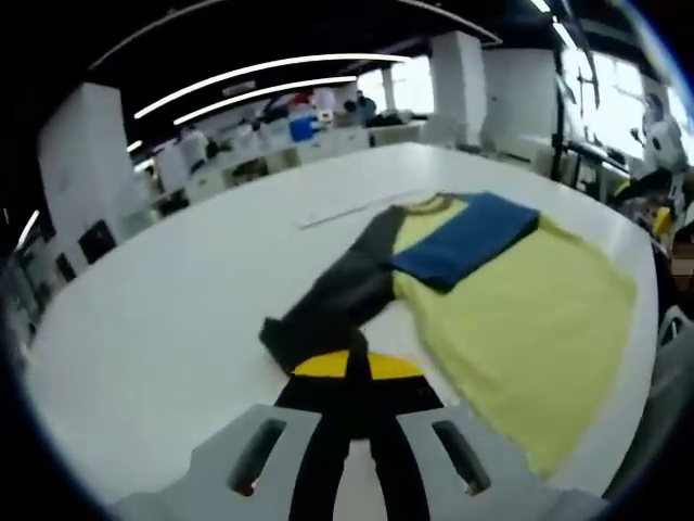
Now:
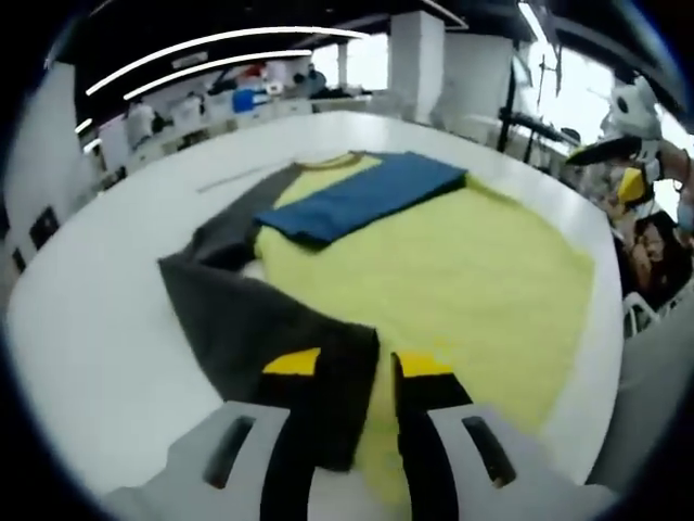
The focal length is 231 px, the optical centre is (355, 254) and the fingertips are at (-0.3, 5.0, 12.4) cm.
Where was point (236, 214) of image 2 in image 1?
[363, 258]
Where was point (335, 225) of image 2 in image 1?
[457, 269]
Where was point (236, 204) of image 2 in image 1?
[357, 249]
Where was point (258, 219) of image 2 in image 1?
[389, 264]
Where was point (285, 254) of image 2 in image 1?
[426, 296]
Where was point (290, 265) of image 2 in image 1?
[433, 307]
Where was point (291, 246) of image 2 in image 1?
[426, 289]
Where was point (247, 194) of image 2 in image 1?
[363, 239]
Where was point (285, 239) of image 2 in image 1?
[420, 282]
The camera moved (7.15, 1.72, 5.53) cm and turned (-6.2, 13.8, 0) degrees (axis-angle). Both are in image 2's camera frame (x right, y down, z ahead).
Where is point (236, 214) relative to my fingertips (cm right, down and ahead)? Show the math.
Same point in image 1: (363, 258)
Lens distortion: too large to triangulate
Estimated depth ≈ 22.9 cm
Right of the camera ≈ -13.2 cm
Down from the camera ≈ -4.5 cm
From the fingertips = (right, down, depth) - fingertips = (-13.2, -4.5, 22.9) - (-0.3, 5.0, 12.4) = (-12.9, -9.5, 10.5) cm
Would closing now pinch that exact spot? no
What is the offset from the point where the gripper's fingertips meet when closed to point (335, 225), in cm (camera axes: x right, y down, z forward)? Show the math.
Same point in image 1: (457, 269)
Lens distortion: too large to triangulate
Estimated depth ≈ 21.2 cm
Right of the camera = (x - centre x) × depth / focal length = (335 - 355) × 21.2 / 231 = -1.8 cm
Down from the camera = (y - centre y) × depth / focal length = (225 - 254) × 21.2 / 231 = -2.7 cm
From the fingertips = (right, down, depth) - fingertips = (-1.8, -2.7, 21.2) - (-0.3, 5.0, 12.4) = (-1.5, -7.7, 8.8) cm
Would closing now pinch that exact spot? no
